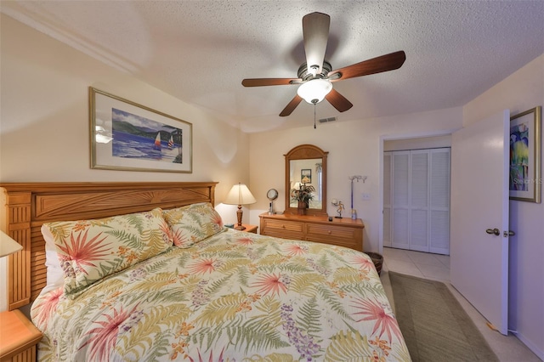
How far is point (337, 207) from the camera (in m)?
3.049
